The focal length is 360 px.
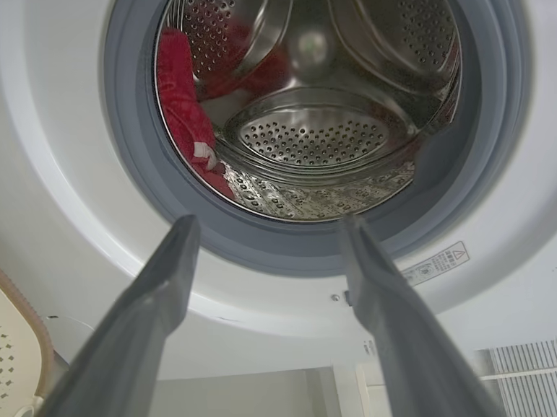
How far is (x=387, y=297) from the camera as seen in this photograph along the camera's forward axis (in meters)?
0.081

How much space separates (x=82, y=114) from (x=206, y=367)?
1.163ft

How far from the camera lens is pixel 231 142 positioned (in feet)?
2.447

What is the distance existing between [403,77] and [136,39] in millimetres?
494

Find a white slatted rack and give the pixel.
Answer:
(537,388)

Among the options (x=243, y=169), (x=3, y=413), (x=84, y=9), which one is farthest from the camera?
(x=243, y=169)

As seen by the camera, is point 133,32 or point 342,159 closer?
point 133,32

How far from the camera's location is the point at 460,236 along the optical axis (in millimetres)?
343

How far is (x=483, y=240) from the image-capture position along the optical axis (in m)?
0.341

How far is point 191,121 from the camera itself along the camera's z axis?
527 mm

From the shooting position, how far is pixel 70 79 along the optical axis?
0.306 m

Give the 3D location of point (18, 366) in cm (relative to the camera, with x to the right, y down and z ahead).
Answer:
(-29.4, 17.9, 38.9)

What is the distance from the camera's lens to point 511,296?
34.9 centimetres

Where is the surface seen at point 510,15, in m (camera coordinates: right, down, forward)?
(0.158, -0.132, 0.238)

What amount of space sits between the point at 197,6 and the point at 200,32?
0.044 metres

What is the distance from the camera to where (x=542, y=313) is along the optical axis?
1.174 feet

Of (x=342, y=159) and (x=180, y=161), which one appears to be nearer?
(x=180, y=161)

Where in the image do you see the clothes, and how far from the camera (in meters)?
[179,100], 0.514 meters

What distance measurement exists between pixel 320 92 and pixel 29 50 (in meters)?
0.487
